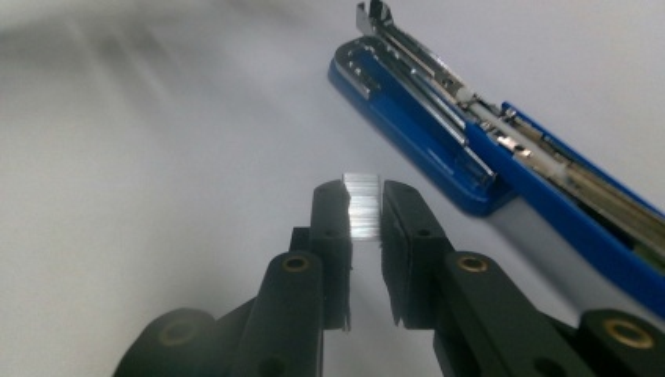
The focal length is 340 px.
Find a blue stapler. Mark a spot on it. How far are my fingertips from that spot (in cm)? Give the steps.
Where the fingertips would meet: at (359, 208), depth: about 11.2 cm
Blue stapler: at (483, 151), depth: about 14.9 cm
Ahead = object depth - fingertip depth = 14.9 - 11.2 = 3.7 cm
Right of the fingertips: about 5.8 cm
Down from the fingertips: about -2.2 cm
Straight-line distance = sqrt(ahead^2 + right^2 + down^2) = sqrt(3.7^2 + 5.8^2 + (-2.2)^2) = 7.2 cm
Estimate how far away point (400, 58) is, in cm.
18.1
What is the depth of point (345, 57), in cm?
20.4
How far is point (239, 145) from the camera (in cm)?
19.0
